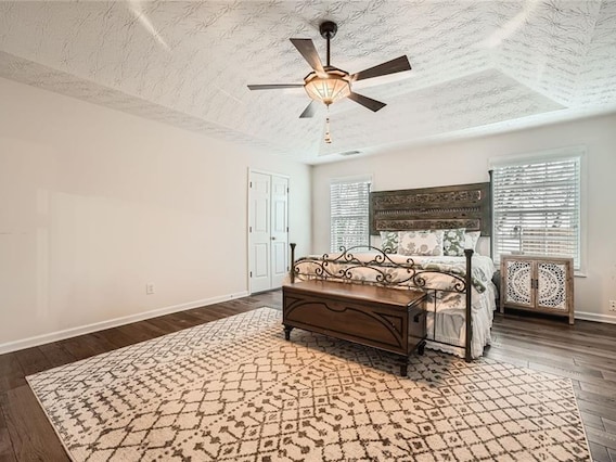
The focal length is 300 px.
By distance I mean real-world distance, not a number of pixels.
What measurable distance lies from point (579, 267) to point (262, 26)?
4808 mm

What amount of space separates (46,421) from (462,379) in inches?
116

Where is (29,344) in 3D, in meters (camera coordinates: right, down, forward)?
(-2.87, 1.17, 3.12)

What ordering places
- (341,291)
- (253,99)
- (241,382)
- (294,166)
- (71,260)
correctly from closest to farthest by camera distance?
1. (241,382)
2. (341,291)
3. (71,260)
4. (253,99)
5. (294,166)

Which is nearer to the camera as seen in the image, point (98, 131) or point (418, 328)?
point (418, 328)

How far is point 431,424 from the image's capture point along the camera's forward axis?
5.95 feet

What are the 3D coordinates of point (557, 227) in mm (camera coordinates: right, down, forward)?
(3444, -52, 4046)

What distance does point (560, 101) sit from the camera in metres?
3.40

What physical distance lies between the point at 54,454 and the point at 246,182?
4244 mm

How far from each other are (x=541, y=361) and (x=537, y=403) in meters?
0.84

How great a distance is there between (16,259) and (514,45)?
17.6 ft

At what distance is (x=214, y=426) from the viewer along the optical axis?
1829 millimetres

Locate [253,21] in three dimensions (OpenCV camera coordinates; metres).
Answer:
(-0.49, -1.89, 2.69)

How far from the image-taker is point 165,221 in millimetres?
4265

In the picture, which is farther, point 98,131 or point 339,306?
point 98,131

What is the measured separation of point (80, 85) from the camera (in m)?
3.11

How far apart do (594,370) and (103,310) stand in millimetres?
5048

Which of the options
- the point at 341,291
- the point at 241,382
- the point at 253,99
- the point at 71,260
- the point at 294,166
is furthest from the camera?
the point at 294,166

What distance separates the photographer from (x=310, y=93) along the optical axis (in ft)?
8.65

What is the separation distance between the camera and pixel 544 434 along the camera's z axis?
173cm

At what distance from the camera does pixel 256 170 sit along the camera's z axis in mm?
5484

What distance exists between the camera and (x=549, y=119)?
388 cm

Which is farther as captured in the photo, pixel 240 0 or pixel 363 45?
pixel 363 45
